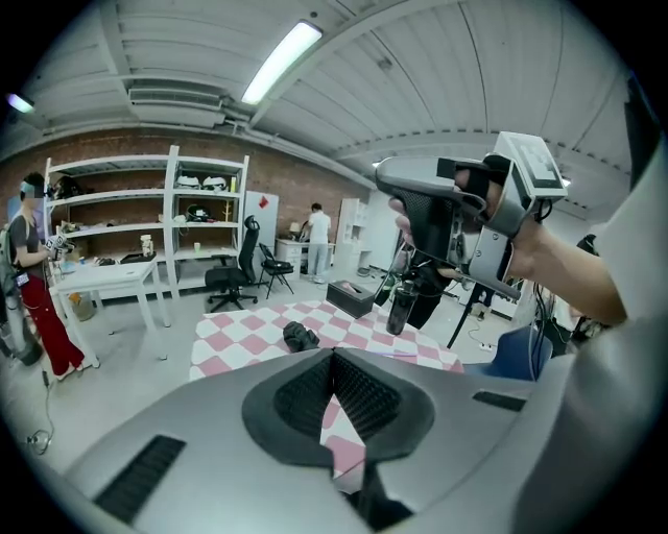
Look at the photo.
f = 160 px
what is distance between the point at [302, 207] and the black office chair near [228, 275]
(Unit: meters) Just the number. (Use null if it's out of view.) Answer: 2.45
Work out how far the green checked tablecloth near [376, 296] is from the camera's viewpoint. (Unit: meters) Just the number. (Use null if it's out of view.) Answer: null
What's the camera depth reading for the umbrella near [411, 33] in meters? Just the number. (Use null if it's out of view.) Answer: null
